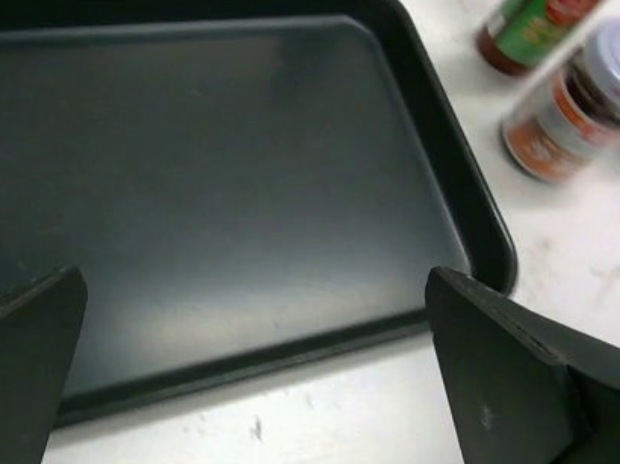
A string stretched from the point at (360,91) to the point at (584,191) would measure 171 millimetres.
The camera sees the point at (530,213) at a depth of 393 millimetres.
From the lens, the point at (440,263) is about 354 millimetres away.
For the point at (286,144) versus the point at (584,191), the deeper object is the point at (584,191).
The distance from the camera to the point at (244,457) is 277 millimetres.
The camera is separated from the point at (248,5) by 379 millimetres.
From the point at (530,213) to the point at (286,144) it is 167 millimetres.
